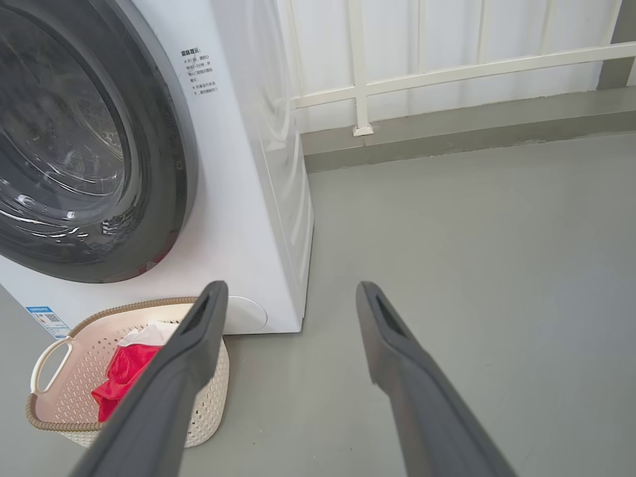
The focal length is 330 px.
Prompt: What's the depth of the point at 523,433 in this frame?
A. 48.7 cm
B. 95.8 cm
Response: A.

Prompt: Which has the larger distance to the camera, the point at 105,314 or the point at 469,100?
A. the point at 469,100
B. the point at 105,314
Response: A.

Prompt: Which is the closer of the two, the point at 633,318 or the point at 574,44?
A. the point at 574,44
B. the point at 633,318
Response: B.

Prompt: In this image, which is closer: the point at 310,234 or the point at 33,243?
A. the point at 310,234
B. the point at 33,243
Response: B.

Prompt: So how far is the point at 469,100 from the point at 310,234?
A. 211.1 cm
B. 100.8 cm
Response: B.

